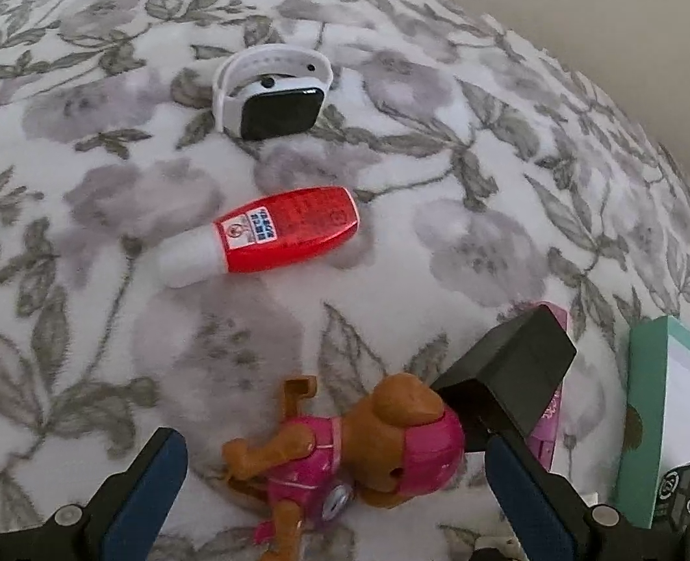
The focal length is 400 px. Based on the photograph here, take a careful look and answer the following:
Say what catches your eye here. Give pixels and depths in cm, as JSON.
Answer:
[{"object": "floral blanket", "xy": [10, 266], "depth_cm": 12.2}, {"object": "red bottle", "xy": [269, 235], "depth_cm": 13.9}, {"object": "white smartwatch", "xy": [269, 94], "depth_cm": 15.1}]

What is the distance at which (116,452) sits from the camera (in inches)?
4.41

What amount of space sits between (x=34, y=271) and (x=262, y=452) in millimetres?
117

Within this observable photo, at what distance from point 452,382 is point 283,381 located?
5.8 cm

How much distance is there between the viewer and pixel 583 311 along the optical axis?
19.6 cm

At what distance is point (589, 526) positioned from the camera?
0.060 meters

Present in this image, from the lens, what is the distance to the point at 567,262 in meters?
0.204

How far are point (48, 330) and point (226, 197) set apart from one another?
0.091 meters

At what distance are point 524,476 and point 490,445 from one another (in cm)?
2.2

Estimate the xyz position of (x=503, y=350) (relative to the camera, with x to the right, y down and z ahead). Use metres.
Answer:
(0.054, 0.023, 0.126)

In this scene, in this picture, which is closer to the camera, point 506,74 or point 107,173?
point 107,173

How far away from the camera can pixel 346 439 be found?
0.375 ft

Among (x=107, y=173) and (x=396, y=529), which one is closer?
(x=396, y=529)

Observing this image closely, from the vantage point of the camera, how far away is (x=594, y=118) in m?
0.295

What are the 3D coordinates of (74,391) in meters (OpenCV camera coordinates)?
(-0.097, 0.037, 0.115)

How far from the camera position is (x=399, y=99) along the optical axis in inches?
8.14

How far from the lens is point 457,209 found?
19.3 cm

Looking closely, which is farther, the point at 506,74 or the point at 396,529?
the point at 506,74
